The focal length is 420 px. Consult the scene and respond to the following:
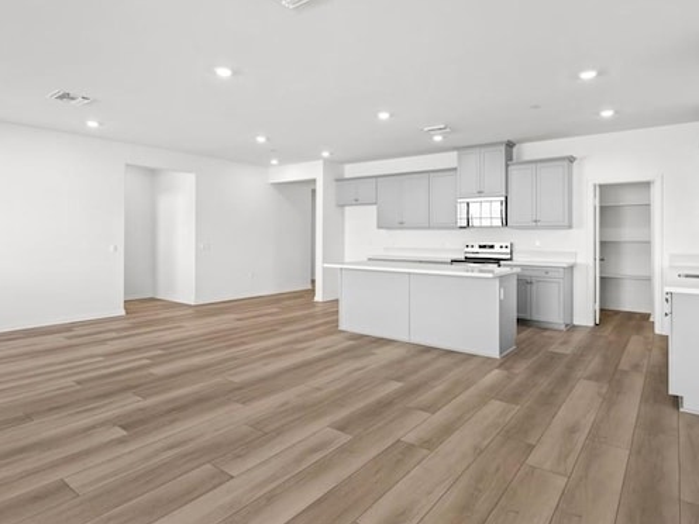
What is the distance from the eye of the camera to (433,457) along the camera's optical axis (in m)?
2.39

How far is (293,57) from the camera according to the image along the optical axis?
131 inches

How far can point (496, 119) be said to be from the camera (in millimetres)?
5137

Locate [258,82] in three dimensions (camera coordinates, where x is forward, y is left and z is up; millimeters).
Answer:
(3901, 856, 1691)

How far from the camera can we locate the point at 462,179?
6656 millimetres

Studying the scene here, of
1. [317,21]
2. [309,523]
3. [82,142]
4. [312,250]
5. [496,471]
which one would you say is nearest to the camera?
[309,523]

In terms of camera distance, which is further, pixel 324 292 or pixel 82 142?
pixel 324 292

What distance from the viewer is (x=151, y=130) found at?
572 cm

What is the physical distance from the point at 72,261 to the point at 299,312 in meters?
3.42

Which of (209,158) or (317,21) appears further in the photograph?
(209,158)

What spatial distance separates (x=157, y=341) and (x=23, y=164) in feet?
10.2

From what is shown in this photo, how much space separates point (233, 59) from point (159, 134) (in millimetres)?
3135

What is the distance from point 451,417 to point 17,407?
3097 mm

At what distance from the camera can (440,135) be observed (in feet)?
19.7

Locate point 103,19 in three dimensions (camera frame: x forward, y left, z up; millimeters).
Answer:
(2721, 1634, 1616)

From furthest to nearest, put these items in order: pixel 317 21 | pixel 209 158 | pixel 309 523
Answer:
pixel 209 158
pixel 317 21
pixel 309 523

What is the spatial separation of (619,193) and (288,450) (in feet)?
22.2

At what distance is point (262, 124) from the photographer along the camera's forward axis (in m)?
5.40

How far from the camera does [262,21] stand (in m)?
2.78

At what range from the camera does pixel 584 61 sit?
11.3ft

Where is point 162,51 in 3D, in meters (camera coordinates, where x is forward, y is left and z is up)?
(3.23, 1.46, 1.65)

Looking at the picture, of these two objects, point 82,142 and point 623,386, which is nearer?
point 623,386

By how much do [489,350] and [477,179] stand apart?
122 inches
